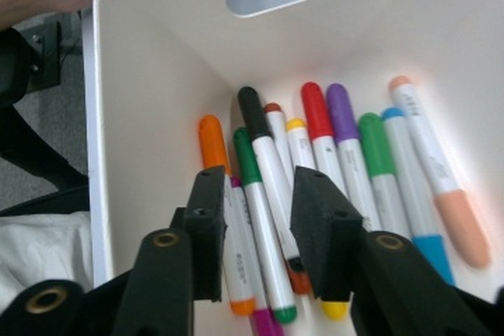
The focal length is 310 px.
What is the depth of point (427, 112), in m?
0.21
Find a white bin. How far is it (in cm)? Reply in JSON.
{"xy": [181, 52], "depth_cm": 16.9}
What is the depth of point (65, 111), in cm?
110.5
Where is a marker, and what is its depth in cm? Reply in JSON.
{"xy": [451, 200], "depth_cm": 18.5}
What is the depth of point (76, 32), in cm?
120.2
